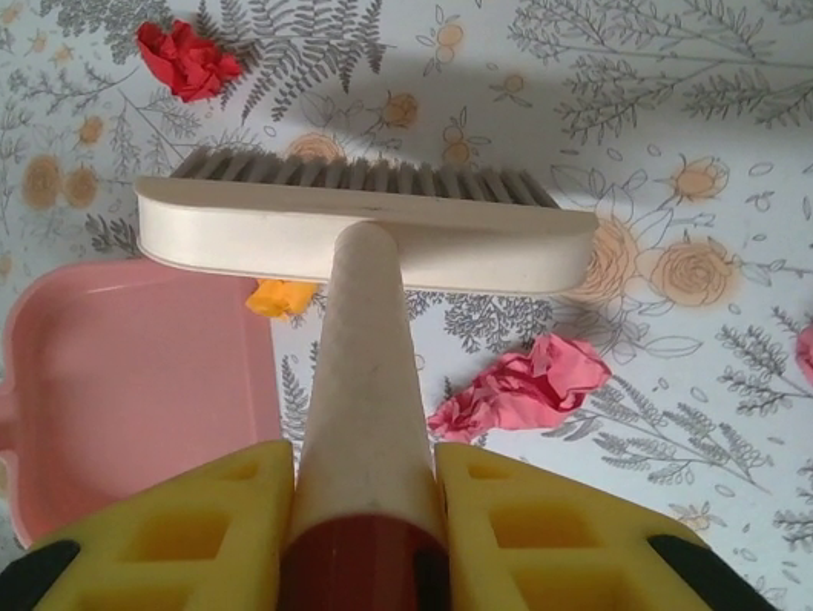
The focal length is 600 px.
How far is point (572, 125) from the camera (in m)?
0.27
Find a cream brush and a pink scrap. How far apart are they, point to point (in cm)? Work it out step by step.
Cream brush: pixel (350, 227), depth ≈ 18.1 cm
Pink scrap: pixel (522, 389), depth ≈ 25.4 cm
Difference in the image plane ≈ 9.8 cm
Depth difference = 25.4 - 18.1 = 7.3 cm
Total distance = √(difference in the image plane² + depth difference²) = √(9.8² + 7.3²) = 12.2 cm
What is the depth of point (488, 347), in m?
0.28
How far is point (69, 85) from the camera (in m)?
0.42
